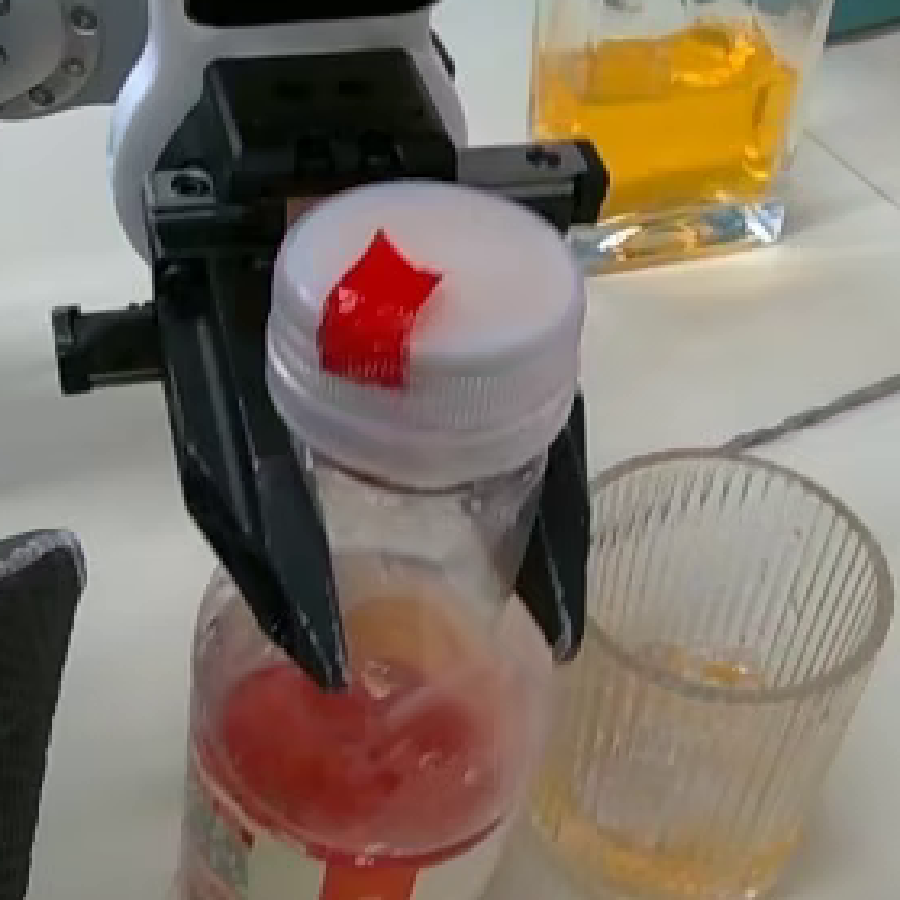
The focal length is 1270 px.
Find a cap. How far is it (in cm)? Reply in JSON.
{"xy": [420, 324], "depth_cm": 14.0}
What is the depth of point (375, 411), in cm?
14.5
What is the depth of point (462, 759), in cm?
19.0
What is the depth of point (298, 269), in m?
0.148
